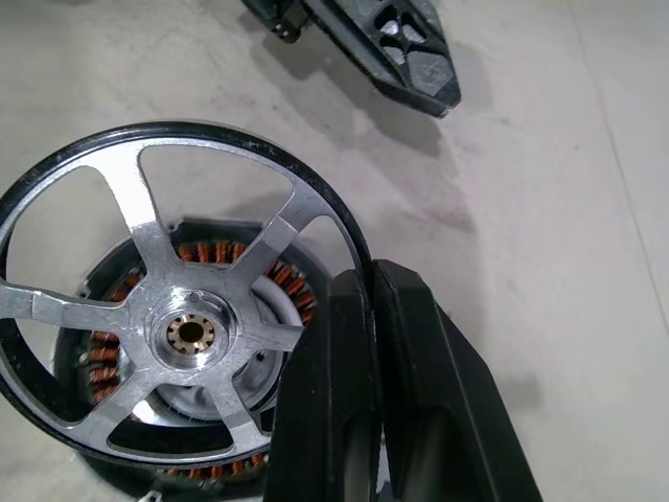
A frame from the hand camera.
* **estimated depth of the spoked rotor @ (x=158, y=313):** 9 cm
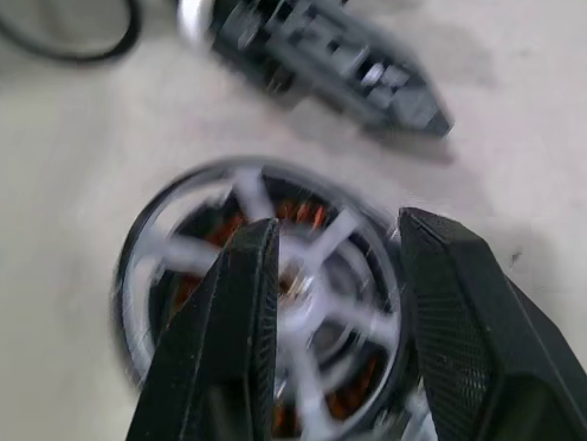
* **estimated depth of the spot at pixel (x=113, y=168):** 20 cm
